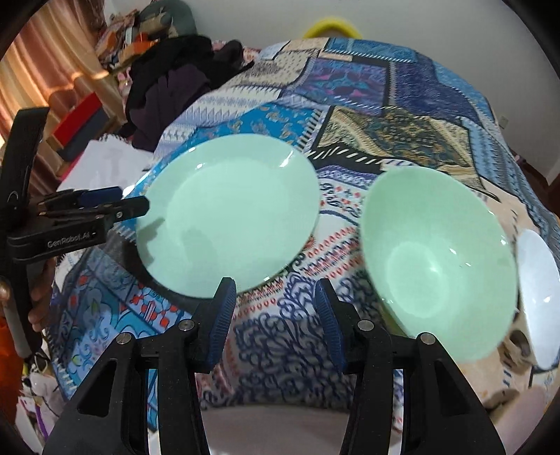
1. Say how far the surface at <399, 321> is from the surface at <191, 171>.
approximately 23.2 cm
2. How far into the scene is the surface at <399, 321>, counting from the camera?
approximately 8.0 cm
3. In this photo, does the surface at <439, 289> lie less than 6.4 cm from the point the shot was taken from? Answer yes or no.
no
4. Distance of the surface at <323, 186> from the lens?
approximately 17.7 cm
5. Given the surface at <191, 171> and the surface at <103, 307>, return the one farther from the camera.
the surface at <191, 171>
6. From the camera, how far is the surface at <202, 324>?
approximately 7.8 cm
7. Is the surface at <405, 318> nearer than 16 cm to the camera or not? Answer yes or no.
yes
